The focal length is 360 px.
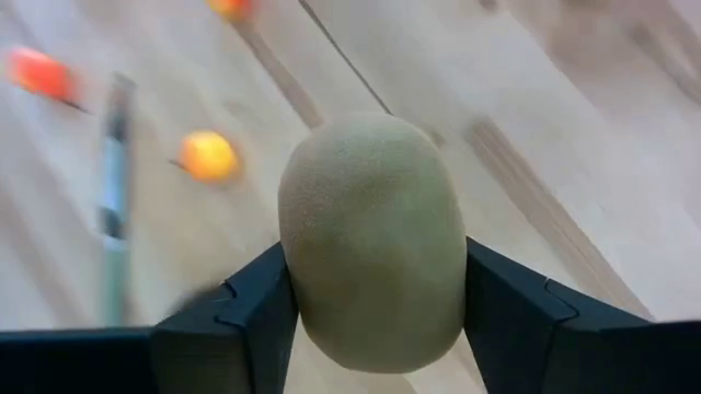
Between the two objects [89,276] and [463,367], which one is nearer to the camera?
[463,367]

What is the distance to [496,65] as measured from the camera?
0.656ft

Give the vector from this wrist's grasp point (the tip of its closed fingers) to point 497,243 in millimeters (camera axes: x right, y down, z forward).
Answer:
(74, 9, 92)

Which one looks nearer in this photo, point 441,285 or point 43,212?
point 441,285

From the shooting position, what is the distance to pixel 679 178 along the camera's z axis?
0.592 ft

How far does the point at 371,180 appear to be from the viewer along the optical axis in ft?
0.244

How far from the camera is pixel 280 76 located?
229 mm

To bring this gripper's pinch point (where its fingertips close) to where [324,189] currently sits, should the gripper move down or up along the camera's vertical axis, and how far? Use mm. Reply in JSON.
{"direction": "up", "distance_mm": 20}

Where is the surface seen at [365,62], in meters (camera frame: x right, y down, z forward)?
(0.010, -0.080, 0.217)

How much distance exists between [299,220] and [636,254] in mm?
196

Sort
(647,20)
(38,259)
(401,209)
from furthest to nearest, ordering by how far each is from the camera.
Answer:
(38,259), (647,20), (401,209)

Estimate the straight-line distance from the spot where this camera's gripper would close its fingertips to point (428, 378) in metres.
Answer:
0.140

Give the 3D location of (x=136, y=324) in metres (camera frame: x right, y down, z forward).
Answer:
(-0.152, 0.094, 0.256)

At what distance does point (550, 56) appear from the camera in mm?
193

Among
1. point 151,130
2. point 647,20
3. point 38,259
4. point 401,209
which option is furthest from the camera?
point 38,259

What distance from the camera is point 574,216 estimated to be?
19.2 cm

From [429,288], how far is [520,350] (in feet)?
0.069

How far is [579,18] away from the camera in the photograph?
19.0cm

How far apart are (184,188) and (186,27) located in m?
0.111

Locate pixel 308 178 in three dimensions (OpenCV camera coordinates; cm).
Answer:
(-0.9, -0.3, 7.7)

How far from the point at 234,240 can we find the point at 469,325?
181mm

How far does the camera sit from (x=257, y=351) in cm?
6.9

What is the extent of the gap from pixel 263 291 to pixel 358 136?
0.038 m

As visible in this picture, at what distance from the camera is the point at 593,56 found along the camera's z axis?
0.619 ft

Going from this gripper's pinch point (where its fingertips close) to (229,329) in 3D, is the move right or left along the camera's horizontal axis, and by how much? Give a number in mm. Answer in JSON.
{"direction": "left", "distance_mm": 30}

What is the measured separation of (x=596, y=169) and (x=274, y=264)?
18.5 centimetres

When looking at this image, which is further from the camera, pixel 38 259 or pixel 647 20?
pixel 38 259
